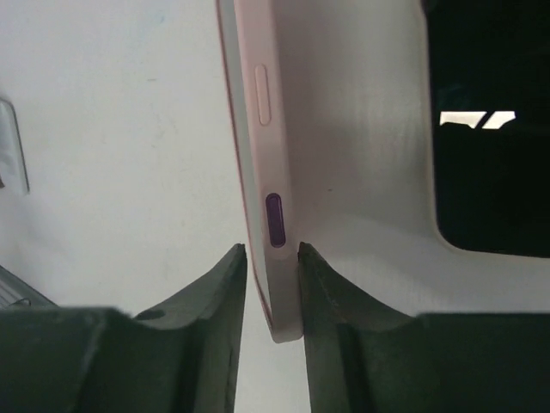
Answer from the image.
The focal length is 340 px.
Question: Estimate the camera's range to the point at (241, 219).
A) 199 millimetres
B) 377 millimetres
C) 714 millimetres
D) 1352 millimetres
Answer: A

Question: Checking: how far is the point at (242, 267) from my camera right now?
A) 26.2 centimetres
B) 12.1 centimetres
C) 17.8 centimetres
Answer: B

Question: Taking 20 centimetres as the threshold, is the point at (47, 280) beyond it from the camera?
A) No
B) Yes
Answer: B

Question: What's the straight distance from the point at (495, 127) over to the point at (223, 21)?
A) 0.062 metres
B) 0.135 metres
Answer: B

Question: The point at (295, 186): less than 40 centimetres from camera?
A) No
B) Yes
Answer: B

